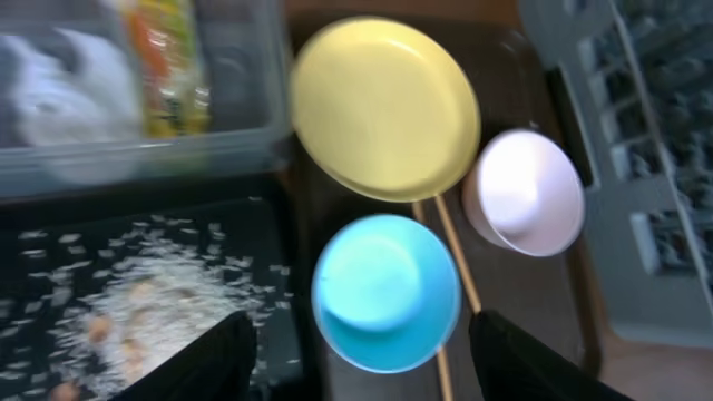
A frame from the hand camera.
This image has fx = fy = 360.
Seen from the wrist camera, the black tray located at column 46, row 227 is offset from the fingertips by 228 mm to the left.
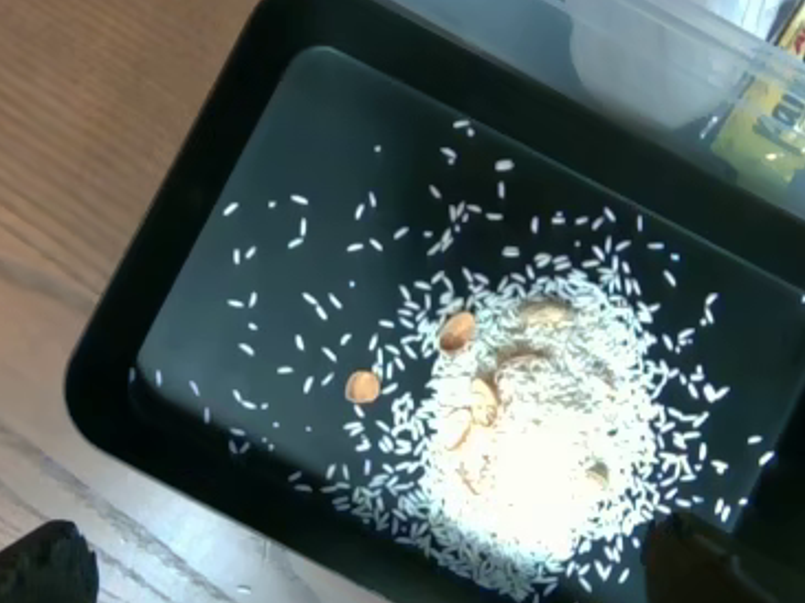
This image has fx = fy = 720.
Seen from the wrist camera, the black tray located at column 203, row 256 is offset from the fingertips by 64 mm to the left.
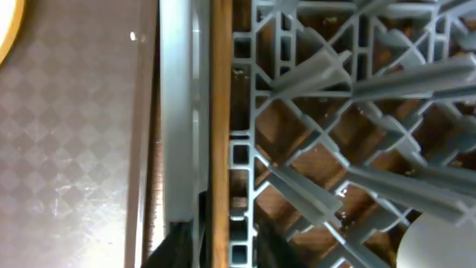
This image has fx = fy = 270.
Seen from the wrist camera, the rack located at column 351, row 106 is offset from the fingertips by 91 mm to the right.
